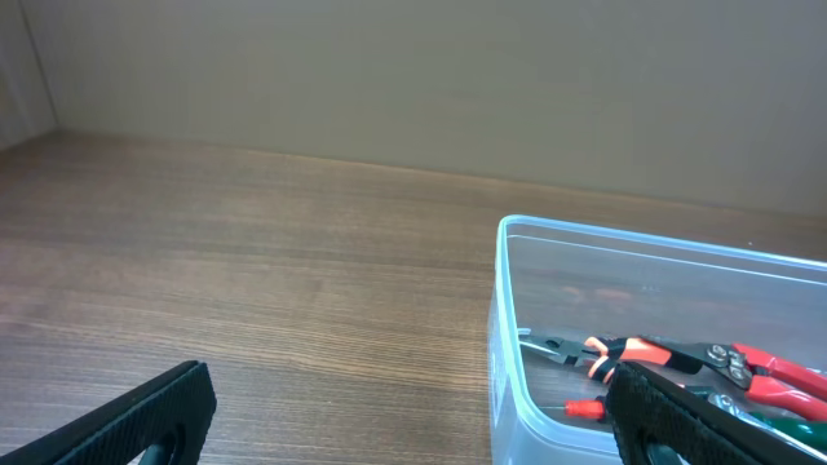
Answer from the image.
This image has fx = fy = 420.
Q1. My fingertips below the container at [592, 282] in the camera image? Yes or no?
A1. Yes

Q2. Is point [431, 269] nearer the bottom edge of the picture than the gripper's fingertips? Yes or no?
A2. No

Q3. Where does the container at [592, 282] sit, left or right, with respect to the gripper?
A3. right

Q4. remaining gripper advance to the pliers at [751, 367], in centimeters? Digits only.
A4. 17.5

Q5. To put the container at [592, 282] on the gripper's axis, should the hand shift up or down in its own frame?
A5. down

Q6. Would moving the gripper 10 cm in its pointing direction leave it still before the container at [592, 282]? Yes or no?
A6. Yes

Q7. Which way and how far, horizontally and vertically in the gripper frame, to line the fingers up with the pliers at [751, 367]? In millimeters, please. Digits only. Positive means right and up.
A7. (264, -164)

